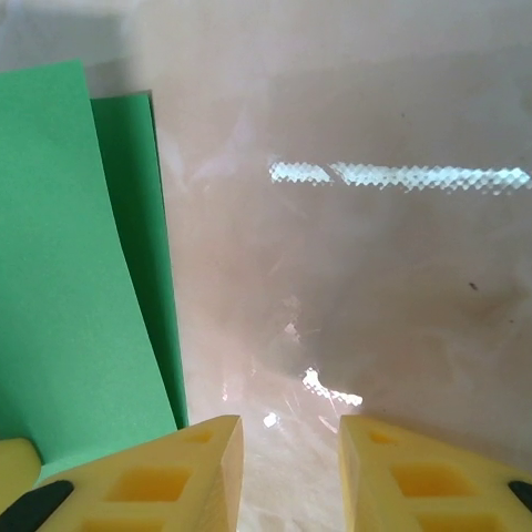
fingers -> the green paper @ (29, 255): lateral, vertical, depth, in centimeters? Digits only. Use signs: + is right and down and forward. [-7.3, -2.4, 4.2]
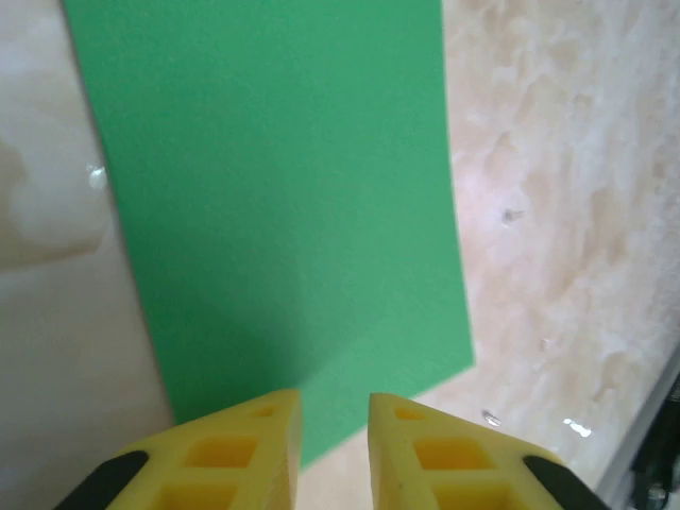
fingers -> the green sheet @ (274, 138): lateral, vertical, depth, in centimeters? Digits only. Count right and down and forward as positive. [-1.4, -5.5, 2.4]
